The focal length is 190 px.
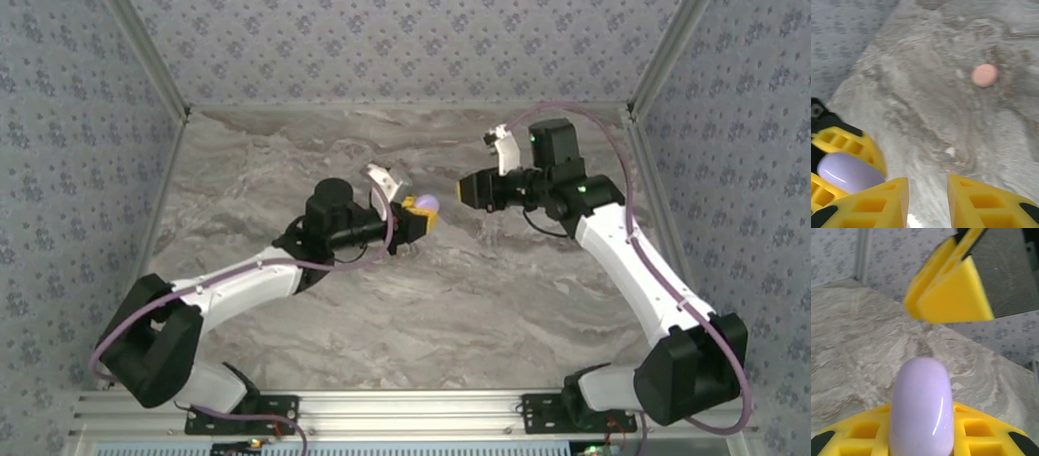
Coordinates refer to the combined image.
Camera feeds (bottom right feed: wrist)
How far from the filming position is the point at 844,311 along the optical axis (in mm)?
516

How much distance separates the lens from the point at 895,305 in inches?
25.11

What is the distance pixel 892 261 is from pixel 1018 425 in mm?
638

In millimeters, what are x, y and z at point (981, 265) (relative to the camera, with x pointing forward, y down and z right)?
(93, -38, 28)

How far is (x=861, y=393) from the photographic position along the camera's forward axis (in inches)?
13.27

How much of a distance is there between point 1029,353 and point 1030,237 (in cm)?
61.7

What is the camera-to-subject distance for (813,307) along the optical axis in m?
0.483

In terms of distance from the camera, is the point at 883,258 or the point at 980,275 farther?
the point at 883,258

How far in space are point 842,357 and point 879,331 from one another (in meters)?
0.135

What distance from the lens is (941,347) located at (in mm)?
535

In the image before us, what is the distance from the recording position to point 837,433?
0.197 feet

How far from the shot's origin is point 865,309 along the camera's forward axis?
555mm

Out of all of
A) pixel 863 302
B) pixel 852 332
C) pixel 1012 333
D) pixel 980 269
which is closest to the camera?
pixel 980 269

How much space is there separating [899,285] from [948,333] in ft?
0.915

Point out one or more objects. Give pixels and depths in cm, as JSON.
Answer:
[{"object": "glossy lilac rounded charging case", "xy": [921, 411], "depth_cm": 5.5}]

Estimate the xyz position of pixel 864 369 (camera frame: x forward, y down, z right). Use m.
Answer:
(0.381, 0.057, -0.126)

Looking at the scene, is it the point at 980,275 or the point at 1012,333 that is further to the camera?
the point at 1012,333

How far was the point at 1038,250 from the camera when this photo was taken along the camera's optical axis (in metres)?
0.106
